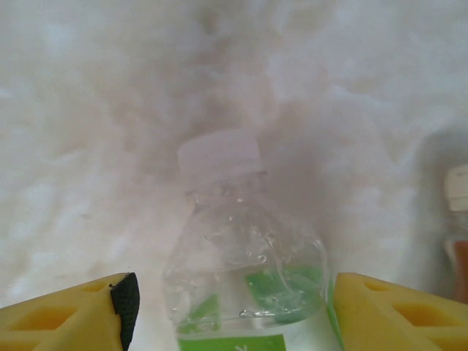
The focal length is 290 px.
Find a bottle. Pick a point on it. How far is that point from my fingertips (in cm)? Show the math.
Where the fingertips would meet: at (236, 287), depth ≈ 9.3 cm
Bottle: at (246, 274), depth ≈ 13.3 cm
Forward = object depth − fingertip depth = 13.3 − 9.3 = 4.0 cm
Right of the fingertips ≈ 0.5 cm
Down from the fingertips ≈ 0.9 cm
Distance = √(forward² + right² + down²) = √(4.0² + 0.5² + 0.9²) = 4.1 cm
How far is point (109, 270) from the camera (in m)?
0.16
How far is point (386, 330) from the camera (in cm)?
6.3
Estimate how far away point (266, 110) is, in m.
0.14
